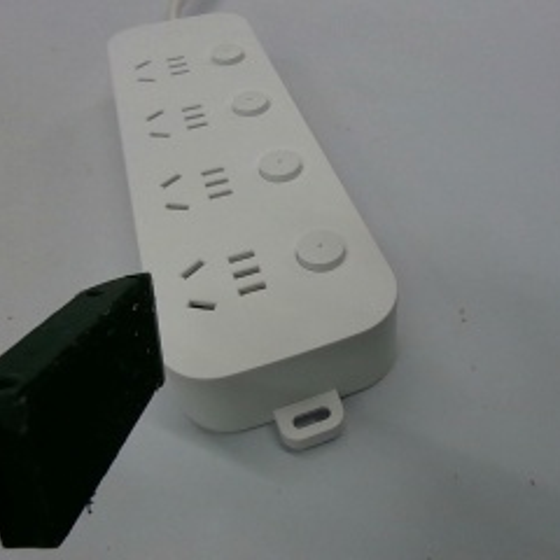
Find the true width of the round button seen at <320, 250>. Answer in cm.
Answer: 1.3 centimeters
